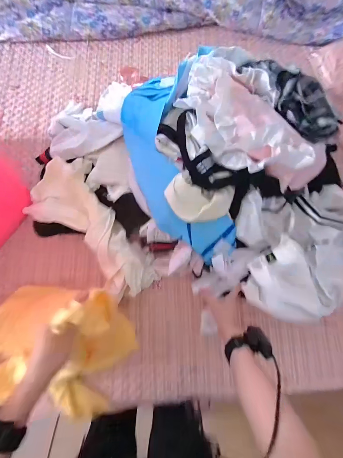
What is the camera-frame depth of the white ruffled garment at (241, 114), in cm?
52.9
